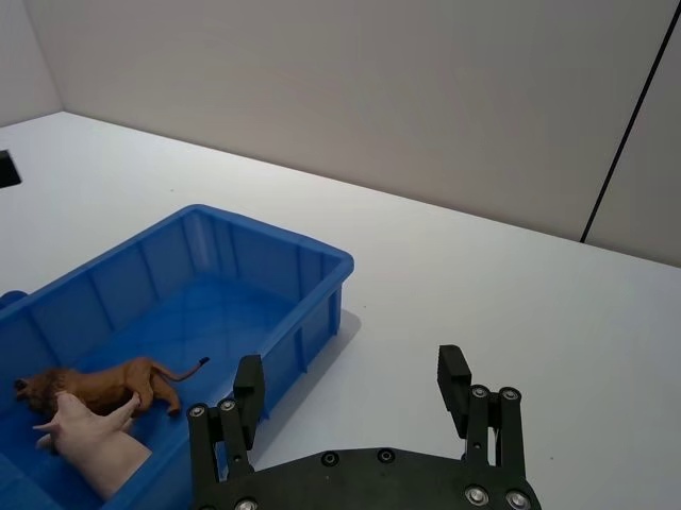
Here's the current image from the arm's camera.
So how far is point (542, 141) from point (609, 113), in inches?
Approx. 2.5in
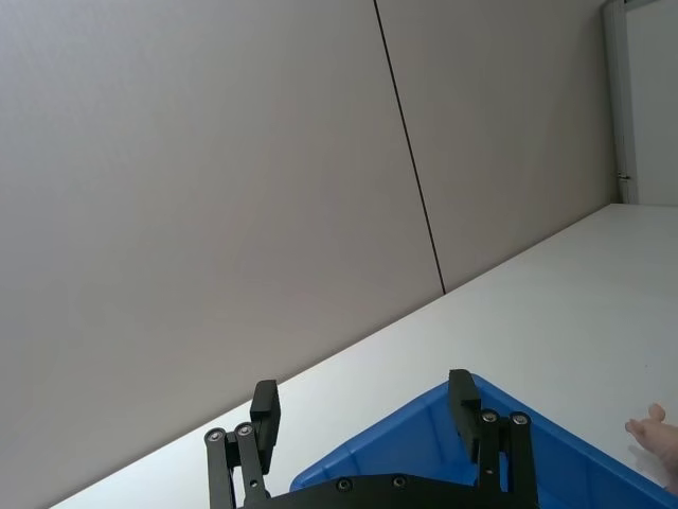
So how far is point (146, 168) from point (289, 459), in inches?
Approx. 13.1in
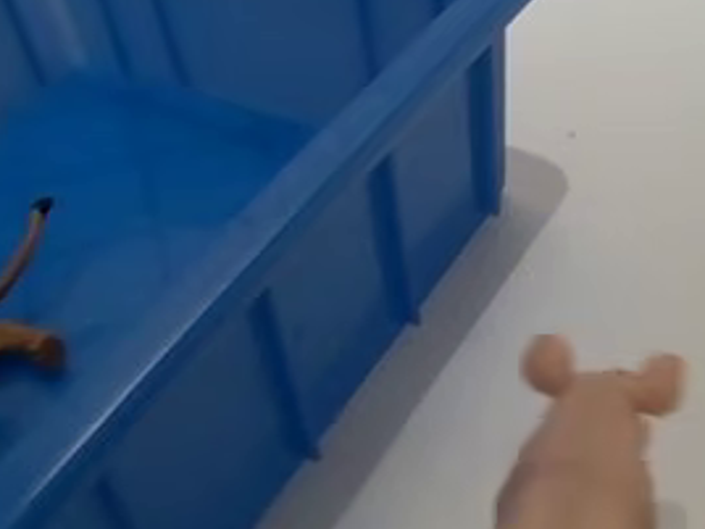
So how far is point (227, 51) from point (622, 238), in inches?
Approx. 5.2in
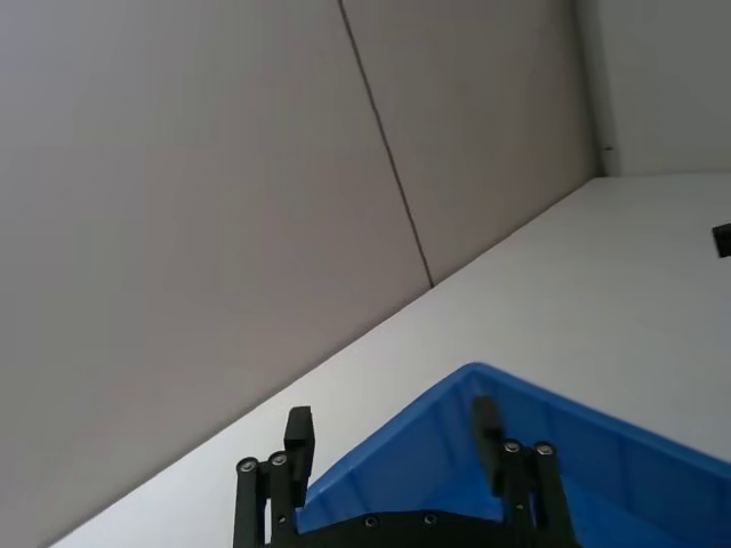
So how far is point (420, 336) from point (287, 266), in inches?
Approx. 6.8in
